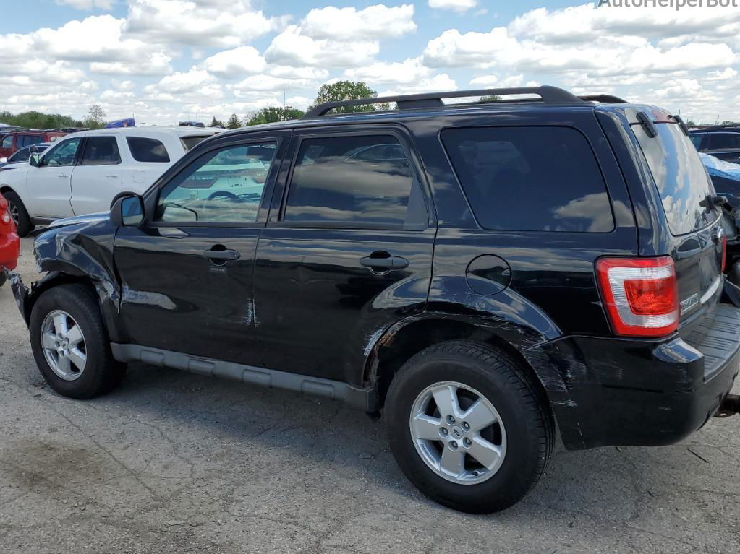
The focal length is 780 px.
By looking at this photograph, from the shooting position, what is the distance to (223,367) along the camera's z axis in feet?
14.4

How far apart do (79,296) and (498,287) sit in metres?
2.93

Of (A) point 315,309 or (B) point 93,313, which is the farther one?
(B) point 93,313

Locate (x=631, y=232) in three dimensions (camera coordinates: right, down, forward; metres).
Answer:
(1.04, -0.18, 3.12)

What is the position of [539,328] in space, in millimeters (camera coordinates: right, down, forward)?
(704, 214, 3248)

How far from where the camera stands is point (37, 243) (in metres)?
5.17

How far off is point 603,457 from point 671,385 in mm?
1193

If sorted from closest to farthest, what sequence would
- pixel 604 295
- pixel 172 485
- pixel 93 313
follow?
pixel 604 295 → pixel 172 485 → pixel 93 313

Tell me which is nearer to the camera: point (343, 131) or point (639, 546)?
point (639, 546)

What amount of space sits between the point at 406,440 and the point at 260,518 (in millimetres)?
750

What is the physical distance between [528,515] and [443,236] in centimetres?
133

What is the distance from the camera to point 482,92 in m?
3.75

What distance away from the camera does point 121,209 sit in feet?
15.2

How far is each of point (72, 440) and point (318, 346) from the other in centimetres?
165

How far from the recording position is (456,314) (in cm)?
346

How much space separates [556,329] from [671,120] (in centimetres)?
141

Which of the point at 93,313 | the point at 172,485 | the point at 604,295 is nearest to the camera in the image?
the point at 604,295

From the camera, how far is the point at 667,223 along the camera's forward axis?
319cm

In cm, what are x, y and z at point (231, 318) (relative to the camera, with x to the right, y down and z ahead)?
(-76, 22, 425)

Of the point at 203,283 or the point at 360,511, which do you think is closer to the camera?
the point at 360,511

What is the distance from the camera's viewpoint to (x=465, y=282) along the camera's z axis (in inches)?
135

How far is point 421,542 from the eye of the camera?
130 inches

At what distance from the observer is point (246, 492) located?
380 centimetres
